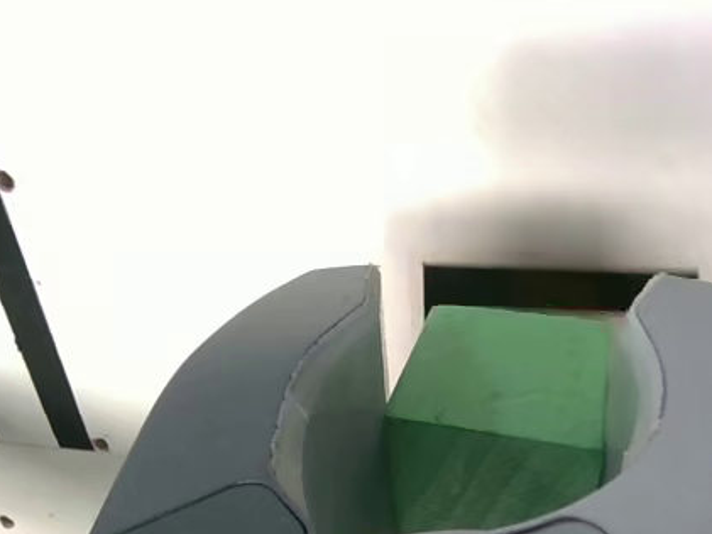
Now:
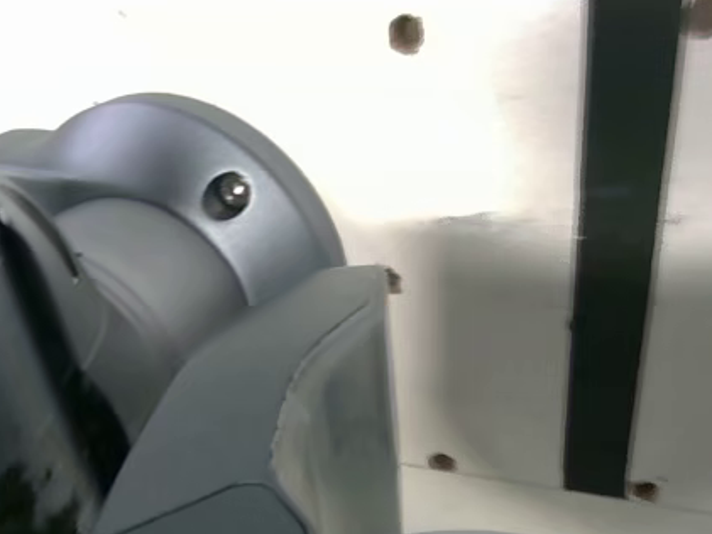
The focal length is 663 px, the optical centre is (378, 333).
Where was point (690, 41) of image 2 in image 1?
[2, 193]
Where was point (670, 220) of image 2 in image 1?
[36, 282]
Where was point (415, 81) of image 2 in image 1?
out of view
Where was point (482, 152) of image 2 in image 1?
out of view
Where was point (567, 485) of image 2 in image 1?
[61, 445]
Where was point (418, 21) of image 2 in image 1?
out of view
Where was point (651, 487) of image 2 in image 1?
[102, 442]
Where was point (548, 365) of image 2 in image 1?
[17, 368]
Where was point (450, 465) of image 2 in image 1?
out of view
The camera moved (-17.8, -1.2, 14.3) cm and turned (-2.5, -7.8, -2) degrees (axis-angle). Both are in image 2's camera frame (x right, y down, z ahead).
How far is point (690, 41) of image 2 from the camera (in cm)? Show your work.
Same point in image 1: (2, 193)
Lens distortion: small
Without the rotation = (2, 193) rotated by (2.5, 7.8, 2) degrees = (115, 161)
Shift in x = 115 - 690 = -575 px
Pixels from centre = 115 - 378 = -263 px
Depth = (focal length × move right - pixels from centre × move ahead) / shift = (663 × (-17.8) - (-263) × 14.3) / (-575) = (-11801.4 - (-3760.9)) / (-575) = -8040.5 / (-575) = 14.0 cm
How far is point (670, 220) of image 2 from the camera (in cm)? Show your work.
Same point in image 1: (36, 282)
Lens distortion: small
Without the rotation = (36, 282) rotated by (2.5, 7.8, 2) degrees = (144, 247)
Shift in x = 144 - 670 = -526 px
Pixels from centre = 144 - 378 = -234 px
Depth = (focal length × move right - pixels from centre × move ahead) / shift = (663 × (-17.8) - (-234) × 14.3) / (-526) = (-11801.4 - (-3346.2)) / (-526) = -8455.2 / (-526) = 16.1 cm
